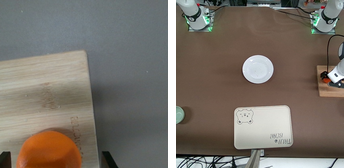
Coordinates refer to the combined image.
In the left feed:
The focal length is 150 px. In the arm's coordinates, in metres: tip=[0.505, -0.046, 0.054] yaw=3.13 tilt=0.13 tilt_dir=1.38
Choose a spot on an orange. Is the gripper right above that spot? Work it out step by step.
Orange: pixel (49, 160)
Where the gripper would land: (56, 154)
Gap right in the picture: about -0.006 m
Gap up in the picture: about 0.001 m
Picture right, in the arm's axes = (cos(yaw), sin(yaw)) = (cos(3.13), sin(3.13)) = (-1.000, 0.012)
Picture up, in the arm's axes = (-sin(yaw), cos(yaw)) = (-0.012, -1.000)
Move = gap right * picture right + gap up * picture up = -0.006 * (-1.000, 0.012) + 0.001 * (-0.012, -1.000) = (0.006, -0.001) m
Goal = tip + move = (0.505, -0.046) + (0.006, -0.001) = (0.511, -0.047) m
Distance to move = sqrt(0.006^2 + (-0.001)^2) = 0.006 m
Lined up (within 0.02 m)? 0.006 < 0.02, so yes
